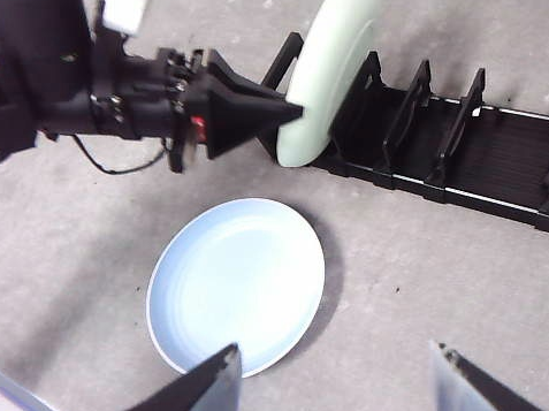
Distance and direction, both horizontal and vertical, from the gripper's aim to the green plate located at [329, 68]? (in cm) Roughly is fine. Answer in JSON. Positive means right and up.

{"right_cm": -1, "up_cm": 6}

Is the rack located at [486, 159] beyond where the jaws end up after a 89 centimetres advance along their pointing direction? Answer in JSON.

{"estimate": false}

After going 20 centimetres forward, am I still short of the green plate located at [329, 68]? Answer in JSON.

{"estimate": true}

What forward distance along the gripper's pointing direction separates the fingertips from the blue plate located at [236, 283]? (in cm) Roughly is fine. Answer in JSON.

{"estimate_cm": 40}

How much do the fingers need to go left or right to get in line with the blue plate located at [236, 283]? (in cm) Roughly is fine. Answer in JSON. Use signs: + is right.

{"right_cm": -12}

